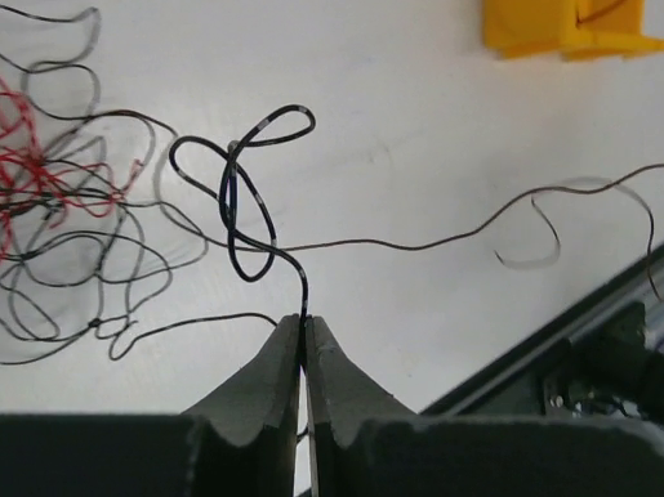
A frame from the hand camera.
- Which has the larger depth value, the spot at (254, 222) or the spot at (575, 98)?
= spot at (575, 98)
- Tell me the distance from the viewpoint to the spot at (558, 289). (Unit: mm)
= 539
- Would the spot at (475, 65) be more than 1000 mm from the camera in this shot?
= nope
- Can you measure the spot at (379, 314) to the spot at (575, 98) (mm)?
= 293
